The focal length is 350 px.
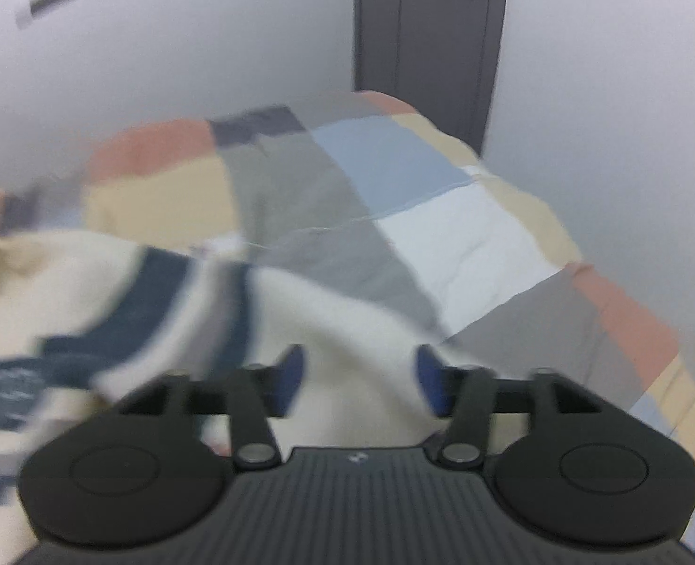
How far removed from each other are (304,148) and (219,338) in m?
0.346

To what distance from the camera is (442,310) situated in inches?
12.49

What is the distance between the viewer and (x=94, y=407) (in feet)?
0.712

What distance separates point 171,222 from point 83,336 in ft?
0.641

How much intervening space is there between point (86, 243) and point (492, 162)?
43.49 inches

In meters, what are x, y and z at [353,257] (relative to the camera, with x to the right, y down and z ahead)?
(0.006, -0.026, 0.365)

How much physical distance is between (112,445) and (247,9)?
67.67 inches

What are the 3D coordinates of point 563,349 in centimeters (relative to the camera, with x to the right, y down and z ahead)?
(20.0, 6.5, 27.8)

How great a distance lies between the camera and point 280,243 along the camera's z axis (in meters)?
0.375

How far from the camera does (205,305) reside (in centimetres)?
30.4

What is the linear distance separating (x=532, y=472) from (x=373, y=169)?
1.524 feet

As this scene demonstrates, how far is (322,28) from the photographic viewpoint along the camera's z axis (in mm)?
1369

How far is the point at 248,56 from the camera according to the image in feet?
4.389

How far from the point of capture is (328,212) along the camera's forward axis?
1.347ft

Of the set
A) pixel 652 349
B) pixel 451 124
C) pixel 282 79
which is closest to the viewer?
pixel 652 349

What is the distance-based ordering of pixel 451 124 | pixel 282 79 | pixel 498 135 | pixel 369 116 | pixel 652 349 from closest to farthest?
1. pixel 652 349
2. pixel 369 116
3. pixel 498 135
4. pixel 451 124
5. pixel 282 79

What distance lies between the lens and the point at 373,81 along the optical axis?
1.483 m

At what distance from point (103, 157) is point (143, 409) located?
0.633 m

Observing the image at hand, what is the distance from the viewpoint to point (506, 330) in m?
0.296

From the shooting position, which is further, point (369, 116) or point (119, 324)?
point (369, 116)

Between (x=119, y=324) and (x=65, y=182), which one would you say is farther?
(x=65, y=182)

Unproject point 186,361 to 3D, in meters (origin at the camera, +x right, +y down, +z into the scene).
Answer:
(-0.134, 0.066, 0.263)
